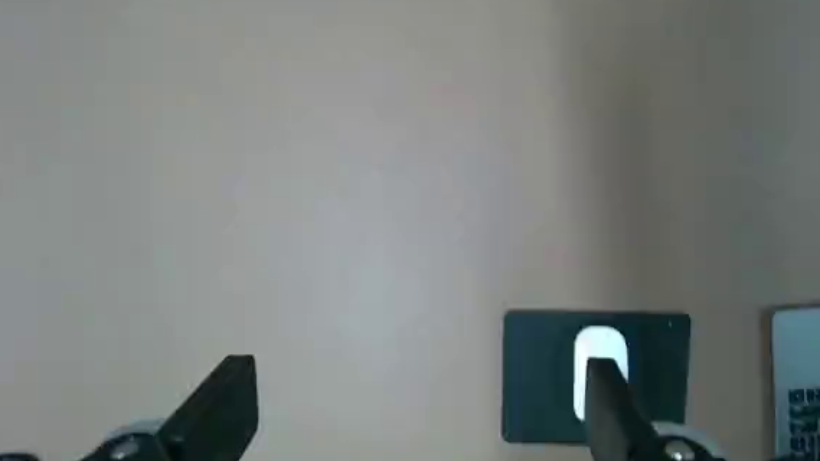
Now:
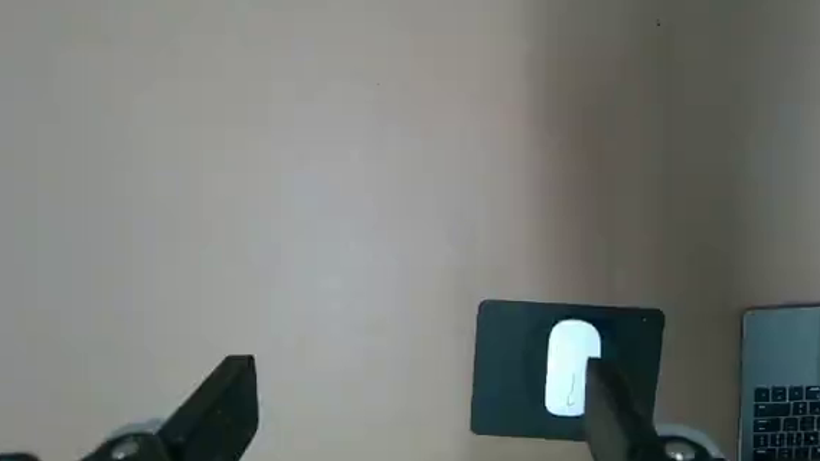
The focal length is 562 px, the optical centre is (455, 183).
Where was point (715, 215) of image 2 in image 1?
[738, 216]
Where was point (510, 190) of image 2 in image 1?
[530, 201]
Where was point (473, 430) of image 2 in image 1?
[504, 436]
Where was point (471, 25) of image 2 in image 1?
[484, 41]
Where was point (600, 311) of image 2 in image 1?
[625, 317]
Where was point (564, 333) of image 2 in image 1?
[590, 340]
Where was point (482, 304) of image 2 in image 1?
[507, 313]
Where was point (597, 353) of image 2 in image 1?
[619, 358]
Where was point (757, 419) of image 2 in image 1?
[793, 422]
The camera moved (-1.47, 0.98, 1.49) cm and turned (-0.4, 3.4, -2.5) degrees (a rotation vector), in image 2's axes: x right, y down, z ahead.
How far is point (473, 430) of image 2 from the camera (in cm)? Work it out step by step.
Same point in image 1: (504, 436)
Lens distortion: small
Without the rotation = (504, 436) rotated by (0.4, -3.4, 2.5) degrees = (460, 432)
Parallax in x = 460 − 473 = -13 px
Pixels from centre = 460 − 455 = 5 px
Depth = (focal length × move right − pixels from centre × move ahead) ÷ parallax = (562 × (-1.47) − 5 × 1.49) ÷ (-13) = (-826.14 − 7.45) ÷ (-13) = -833.59 ÷ (-13) = 64.1 cm
